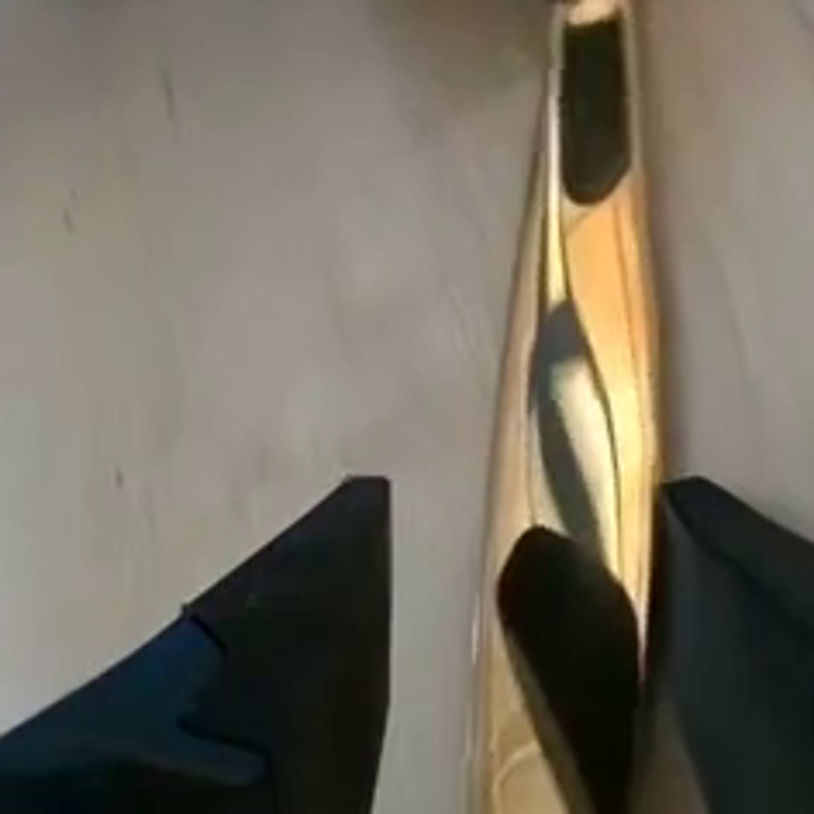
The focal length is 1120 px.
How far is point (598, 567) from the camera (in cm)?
10.1
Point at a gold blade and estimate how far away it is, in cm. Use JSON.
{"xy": [563, 622], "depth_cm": 10.1}
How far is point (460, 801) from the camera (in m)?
0.11
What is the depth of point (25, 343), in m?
0.16
